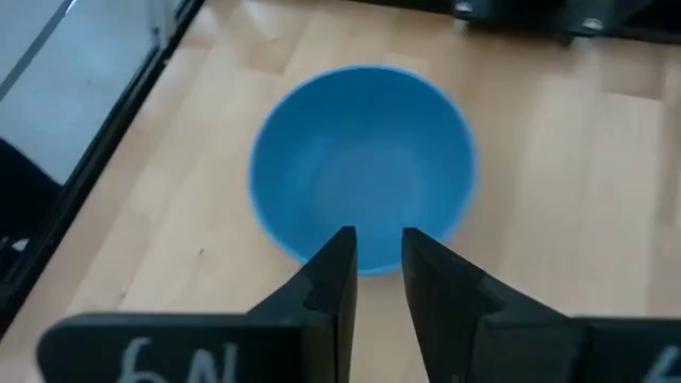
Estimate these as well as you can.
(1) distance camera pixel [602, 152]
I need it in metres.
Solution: 0.277 metres
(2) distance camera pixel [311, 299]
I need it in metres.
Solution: 0.064 metres
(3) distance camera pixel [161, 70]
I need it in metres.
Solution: 0.385 metres
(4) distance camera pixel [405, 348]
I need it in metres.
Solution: 0.247 metres
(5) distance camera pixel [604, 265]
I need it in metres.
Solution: 0.248 metres
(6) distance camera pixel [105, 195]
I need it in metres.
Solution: 0.332 metres
